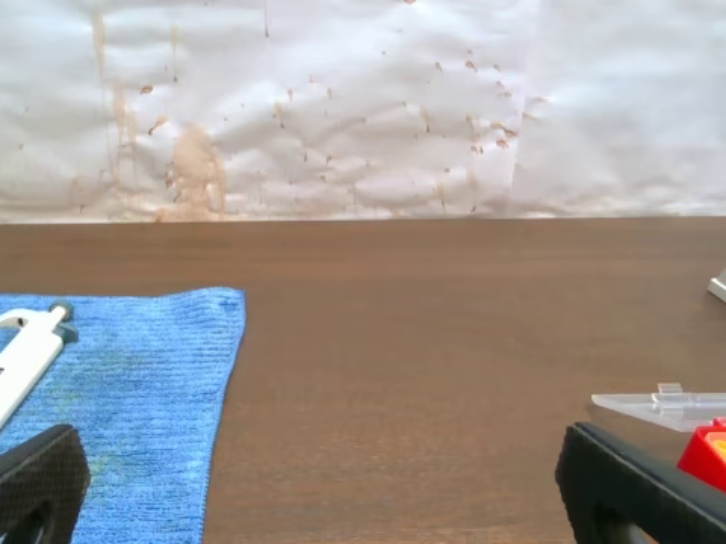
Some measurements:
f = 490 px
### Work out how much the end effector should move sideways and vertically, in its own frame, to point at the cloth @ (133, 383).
Left: 14.0cm, then down: 15.4cm.

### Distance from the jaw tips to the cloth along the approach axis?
Approx. 20.1cm.

